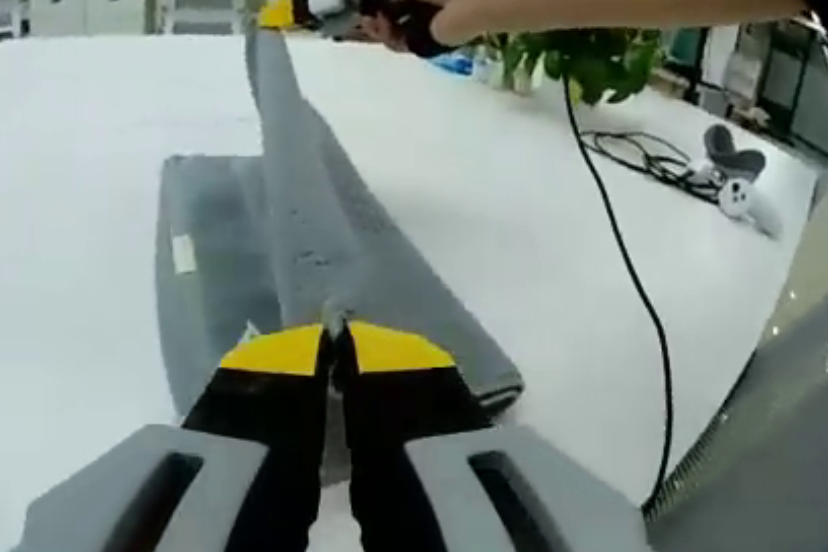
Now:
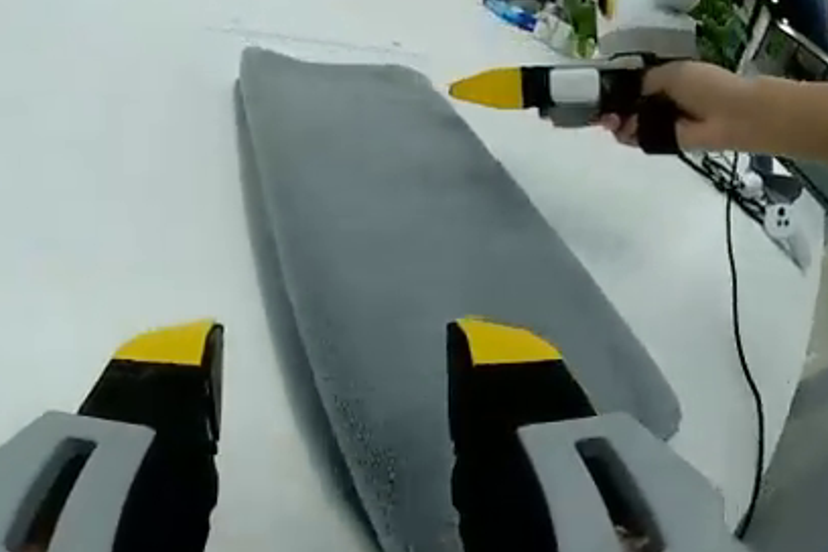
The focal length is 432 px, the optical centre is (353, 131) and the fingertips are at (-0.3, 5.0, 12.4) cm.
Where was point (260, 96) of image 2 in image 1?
[177, 196]
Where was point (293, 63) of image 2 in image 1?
[207, 161]
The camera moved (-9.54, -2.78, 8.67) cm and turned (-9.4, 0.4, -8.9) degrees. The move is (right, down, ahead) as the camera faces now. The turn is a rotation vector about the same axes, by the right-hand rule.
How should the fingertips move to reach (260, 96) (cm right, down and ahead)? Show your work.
Match in image 1: (177, 196)
Lens distortion: too large to triangulate
Estimated depth ≈ 30.8 cm
Right of the camera = (x - centre x) · depth / focal length = (260 - 353) · 30.8 / 432 = -6.6 cm
Down from the camera = (y - centre y) · depth / focal length = (96 - 131) · 30.8 / 432 = -2.5 cm
From the fingertips = (right, down, depth) - fingertips = (-6.6, -2.5, 30.8) - (-0.3, 5.0, 12.4) = (-6.3, -7.5, 18.4) cm
Between the fingers? no
